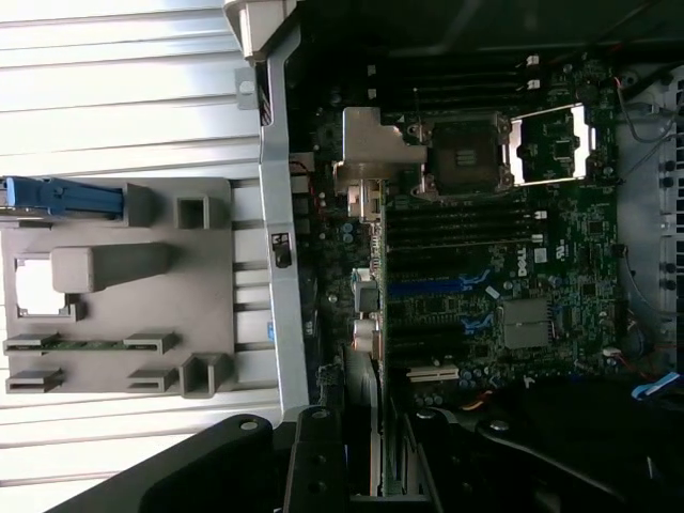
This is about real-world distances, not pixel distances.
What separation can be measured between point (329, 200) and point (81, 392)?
1.005ft

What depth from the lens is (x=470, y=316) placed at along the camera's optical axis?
39.6 centimetres

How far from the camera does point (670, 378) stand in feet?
1.005

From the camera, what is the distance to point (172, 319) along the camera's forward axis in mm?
405

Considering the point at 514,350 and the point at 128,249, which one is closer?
the point at 128,249

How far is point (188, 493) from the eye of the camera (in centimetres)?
8.2

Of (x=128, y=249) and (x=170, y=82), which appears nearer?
(x=128, y=249)

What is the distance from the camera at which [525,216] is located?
38.7cm

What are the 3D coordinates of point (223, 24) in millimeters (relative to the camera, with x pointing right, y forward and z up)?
(-109, 389, 222)

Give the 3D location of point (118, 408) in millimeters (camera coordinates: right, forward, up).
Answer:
(-223, 417, -147)

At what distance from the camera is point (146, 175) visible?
0.400 metres

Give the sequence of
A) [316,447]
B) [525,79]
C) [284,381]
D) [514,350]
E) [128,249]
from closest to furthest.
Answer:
[316,447]
[284,381]
[128,249]
[525,79]
[514,350]

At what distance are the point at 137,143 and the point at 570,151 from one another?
406 mm

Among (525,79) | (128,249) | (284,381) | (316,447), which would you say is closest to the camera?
(316,447)

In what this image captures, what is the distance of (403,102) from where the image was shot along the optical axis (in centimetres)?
37.7

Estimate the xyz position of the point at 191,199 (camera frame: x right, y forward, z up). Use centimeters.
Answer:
(-12.8, 36.0, 5.4)

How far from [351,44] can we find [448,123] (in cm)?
11.0

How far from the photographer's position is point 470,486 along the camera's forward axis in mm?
75

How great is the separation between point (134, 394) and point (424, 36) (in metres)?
0.427

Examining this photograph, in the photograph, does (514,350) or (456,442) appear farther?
(514,350)

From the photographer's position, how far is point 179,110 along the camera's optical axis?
395mm

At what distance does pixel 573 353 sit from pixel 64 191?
0.447 metres

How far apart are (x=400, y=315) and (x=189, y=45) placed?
1.053ft
